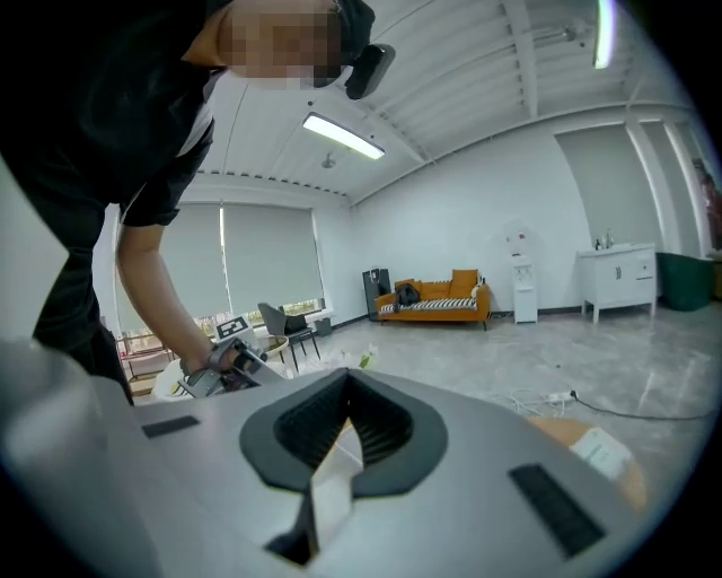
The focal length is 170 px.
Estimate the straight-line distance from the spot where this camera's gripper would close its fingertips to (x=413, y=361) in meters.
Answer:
1.77

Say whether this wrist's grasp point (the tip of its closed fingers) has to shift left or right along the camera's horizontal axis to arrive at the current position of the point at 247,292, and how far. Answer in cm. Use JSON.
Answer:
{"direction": "left", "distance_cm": 174.7}

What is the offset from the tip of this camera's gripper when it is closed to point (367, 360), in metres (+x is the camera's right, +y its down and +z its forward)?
(0.056, 0.211, 0.448)

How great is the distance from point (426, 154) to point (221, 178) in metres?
3.39

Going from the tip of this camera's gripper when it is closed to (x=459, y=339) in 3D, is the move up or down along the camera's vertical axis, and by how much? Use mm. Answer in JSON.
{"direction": "down", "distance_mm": 614}

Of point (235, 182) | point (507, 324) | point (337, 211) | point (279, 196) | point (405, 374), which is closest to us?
point (405, 374)

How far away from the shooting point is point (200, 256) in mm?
2081

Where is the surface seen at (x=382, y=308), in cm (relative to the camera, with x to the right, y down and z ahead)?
(53.3, 43.2, 296.7)

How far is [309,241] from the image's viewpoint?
3371 millimetres

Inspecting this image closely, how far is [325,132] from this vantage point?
4.824 feet

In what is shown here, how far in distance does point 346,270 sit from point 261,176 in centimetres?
250.6

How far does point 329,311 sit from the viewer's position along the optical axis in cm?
341.7

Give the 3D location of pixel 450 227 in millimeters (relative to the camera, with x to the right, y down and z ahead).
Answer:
(1608, -942, 2482)

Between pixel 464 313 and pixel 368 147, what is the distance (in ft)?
8.15

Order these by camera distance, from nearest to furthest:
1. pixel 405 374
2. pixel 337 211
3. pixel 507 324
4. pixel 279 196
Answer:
pixel 405 374
pixel 507 324
pixel 279 196
pixel 337 211

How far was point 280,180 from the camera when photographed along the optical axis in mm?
2671

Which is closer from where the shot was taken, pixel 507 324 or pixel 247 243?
pixel 507 324

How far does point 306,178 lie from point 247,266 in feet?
6.35

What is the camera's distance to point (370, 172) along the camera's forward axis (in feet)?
9.67

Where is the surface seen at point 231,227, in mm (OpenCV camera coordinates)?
(-2026, -956, 2399)

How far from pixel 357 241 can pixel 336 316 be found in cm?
186.8

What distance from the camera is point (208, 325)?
7.045 feet

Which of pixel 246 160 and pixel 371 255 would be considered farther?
pixel 371 255

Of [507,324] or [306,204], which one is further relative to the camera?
[306,204]

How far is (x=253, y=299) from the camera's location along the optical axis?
8.550 feet

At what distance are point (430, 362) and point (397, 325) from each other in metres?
1.40

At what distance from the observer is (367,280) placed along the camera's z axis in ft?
11.47
